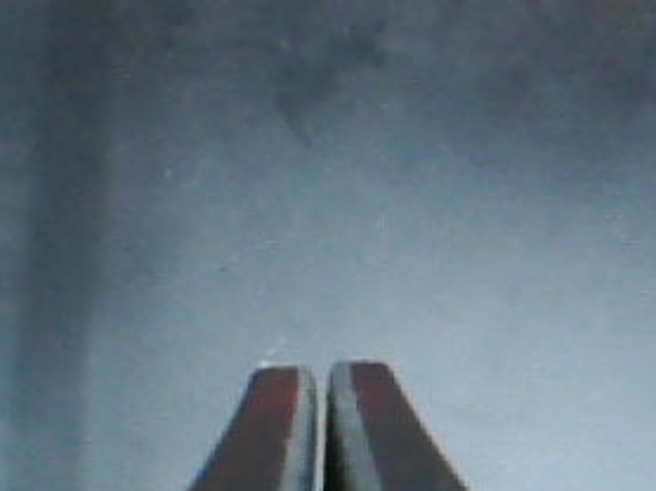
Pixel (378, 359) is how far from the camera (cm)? 49.7
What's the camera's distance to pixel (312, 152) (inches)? 20.6
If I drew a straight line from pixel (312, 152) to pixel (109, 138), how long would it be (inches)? 3.6
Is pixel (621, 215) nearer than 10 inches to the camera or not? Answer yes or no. No.
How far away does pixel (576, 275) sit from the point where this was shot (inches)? 19.9
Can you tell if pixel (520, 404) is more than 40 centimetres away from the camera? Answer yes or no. Yes.
